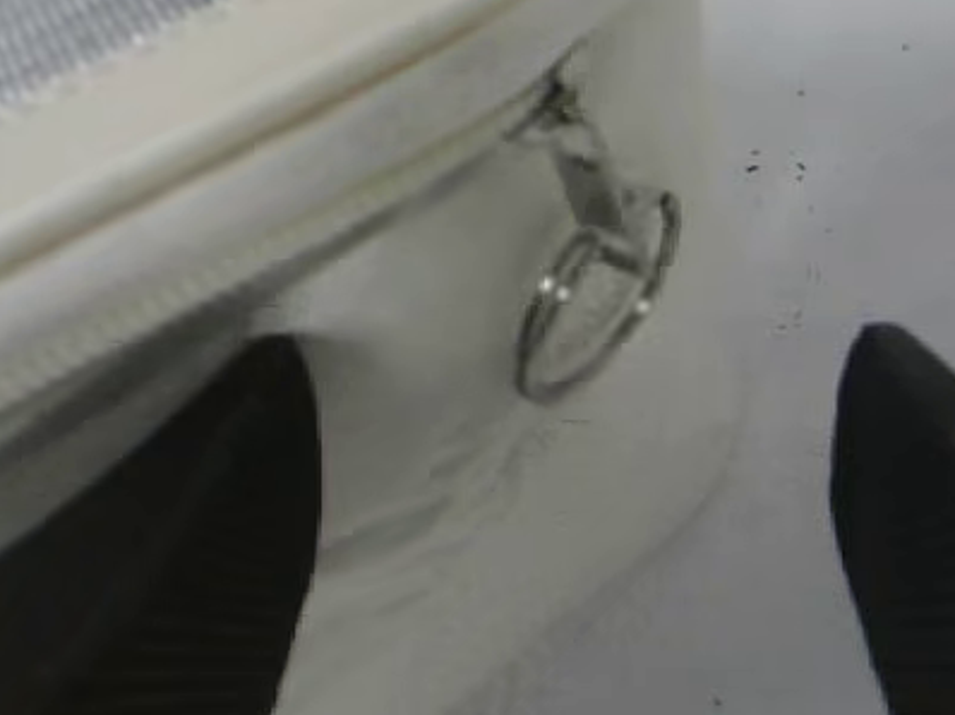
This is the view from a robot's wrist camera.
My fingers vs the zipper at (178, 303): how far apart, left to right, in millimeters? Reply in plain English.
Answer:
Relative to the jaws, the side-to-side position of the zipper at (178, 303) is 34 millimeters to the left.
